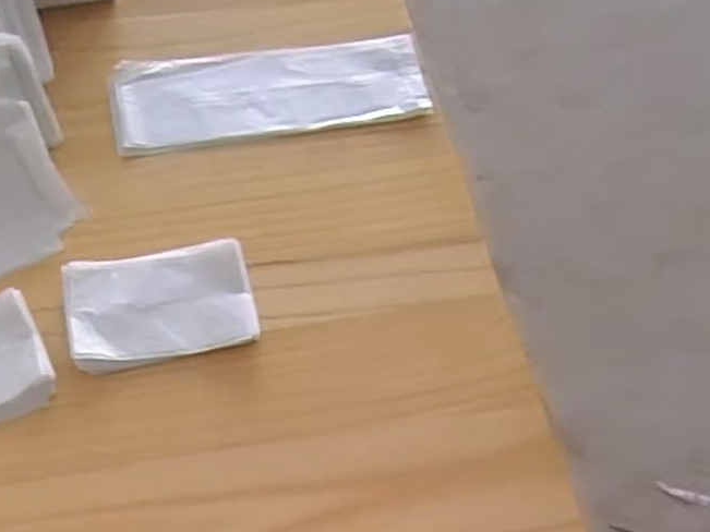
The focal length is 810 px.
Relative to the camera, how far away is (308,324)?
1.855 ft

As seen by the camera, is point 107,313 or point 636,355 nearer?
point 107,313

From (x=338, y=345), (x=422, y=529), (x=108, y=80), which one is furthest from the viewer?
(x=108, y=80)

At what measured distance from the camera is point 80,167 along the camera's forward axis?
60.4cm

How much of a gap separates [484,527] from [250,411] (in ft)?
0.53

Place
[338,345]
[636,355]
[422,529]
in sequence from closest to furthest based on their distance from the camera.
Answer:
[422,529], [338,345], [636,355]

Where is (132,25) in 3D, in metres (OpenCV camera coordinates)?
(-0.192, -0.207, 0.692)

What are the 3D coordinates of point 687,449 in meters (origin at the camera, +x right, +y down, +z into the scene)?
(0.389, 0.224, 1.046)

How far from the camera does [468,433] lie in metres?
0.54

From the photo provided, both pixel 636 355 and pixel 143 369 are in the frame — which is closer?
pixel 143 369

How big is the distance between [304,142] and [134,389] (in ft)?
0.78

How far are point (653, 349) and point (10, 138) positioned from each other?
32.96 inches

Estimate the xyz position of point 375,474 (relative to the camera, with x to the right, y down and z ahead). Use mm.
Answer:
(12, 132, 512)

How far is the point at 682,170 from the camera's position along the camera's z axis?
1308 millimetres

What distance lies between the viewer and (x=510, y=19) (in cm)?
137.6

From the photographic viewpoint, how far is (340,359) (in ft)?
1.80

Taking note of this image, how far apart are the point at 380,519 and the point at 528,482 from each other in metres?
0.10

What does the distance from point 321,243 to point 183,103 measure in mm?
170

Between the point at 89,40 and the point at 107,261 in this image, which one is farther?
the point at 89,40

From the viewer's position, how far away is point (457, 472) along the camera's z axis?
1.713ft

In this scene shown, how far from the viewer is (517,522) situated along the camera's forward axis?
0.52m

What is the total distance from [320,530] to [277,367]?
11.2cm

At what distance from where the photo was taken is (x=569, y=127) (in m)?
1.36
